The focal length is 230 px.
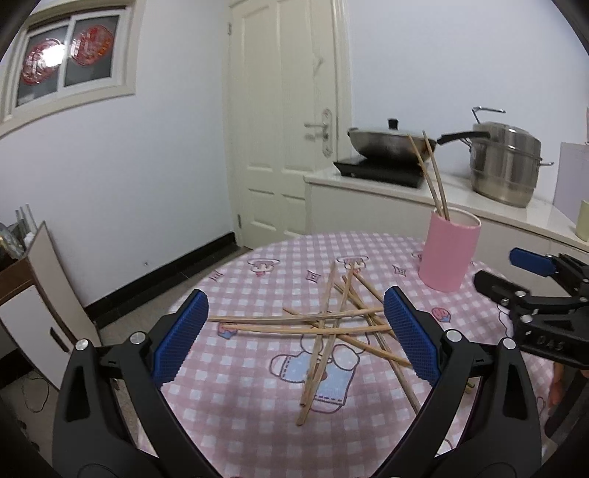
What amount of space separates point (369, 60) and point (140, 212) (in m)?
1.531

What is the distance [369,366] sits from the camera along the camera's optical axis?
0.631 feet

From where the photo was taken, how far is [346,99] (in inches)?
37.89

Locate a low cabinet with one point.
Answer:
(33, 305)

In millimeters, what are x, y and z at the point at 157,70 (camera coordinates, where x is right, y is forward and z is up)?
(-874, 977, 983)

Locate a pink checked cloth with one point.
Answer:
[258,423]

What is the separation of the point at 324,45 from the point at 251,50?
55.0 cm

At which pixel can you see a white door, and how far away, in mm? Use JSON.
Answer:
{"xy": [287, 129], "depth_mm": 1225}

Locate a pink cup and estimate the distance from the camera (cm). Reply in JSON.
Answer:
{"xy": [447, 254], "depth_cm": 26.2}

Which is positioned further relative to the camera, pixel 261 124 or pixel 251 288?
pixel 261 124

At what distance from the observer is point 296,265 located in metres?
0.370

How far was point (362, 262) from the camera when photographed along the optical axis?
37.0 centimetres

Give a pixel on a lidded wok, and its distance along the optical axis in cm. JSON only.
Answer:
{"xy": [390, 143], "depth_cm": 60.5}

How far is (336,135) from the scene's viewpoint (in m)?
1.067

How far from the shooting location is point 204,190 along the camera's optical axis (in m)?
1.541

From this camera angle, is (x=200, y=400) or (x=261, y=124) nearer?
(x=200, y=400)

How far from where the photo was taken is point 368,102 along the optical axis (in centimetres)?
91.5

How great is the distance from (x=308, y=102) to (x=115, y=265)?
150.5 centimetres

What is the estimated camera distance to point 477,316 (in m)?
0.222

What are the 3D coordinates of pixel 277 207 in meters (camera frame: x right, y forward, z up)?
(-0.130, 1.489, 0.126)

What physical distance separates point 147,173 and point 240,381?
1.396m

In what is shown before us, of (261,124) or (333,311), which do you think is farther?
(261,124)
